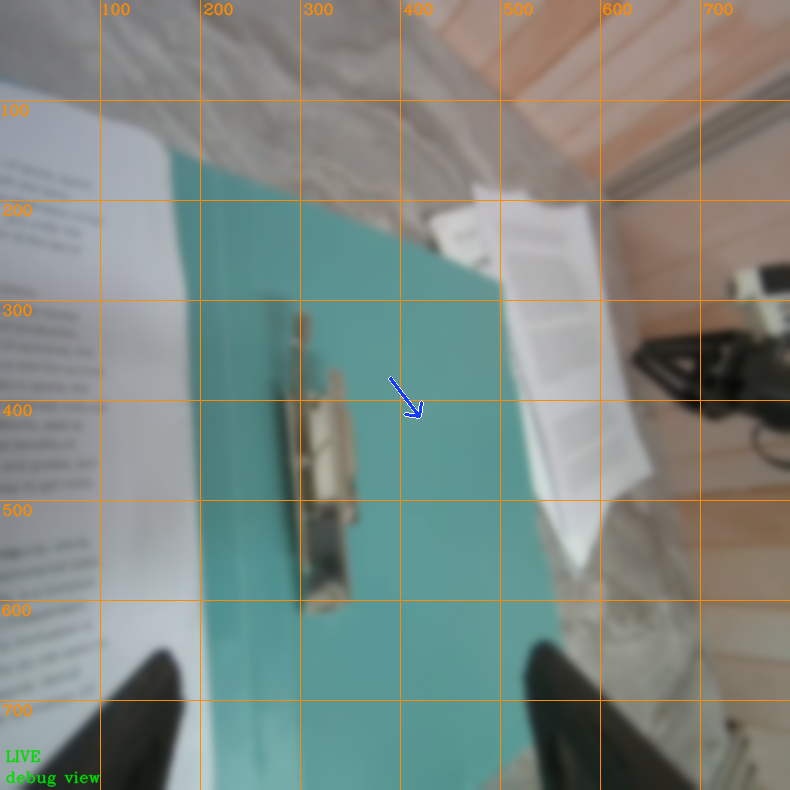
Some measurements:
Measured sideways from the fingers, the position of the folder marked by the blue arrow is 44 millimetres right.
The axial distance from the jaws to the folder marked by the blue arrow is 188 millimetres.
